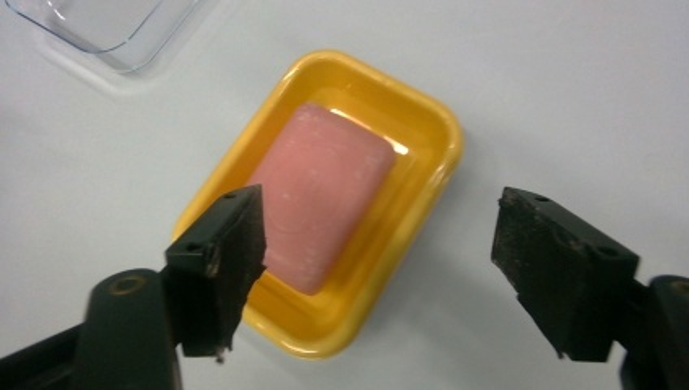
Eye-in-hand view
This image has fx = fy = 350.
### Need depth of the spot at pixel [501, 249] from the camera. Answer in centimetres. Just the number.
9.9

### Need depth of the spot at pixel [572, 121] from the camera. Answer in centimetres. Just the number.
19.5

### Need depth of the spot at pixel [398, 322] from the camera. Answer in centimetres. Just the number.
17.5

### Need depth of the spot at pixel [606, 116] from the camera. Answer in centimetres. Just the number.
19.4

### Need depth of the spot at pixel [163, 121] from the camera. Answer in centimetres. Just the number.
21.0

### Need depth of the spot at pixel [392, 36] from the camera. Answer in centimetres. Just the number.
21.5

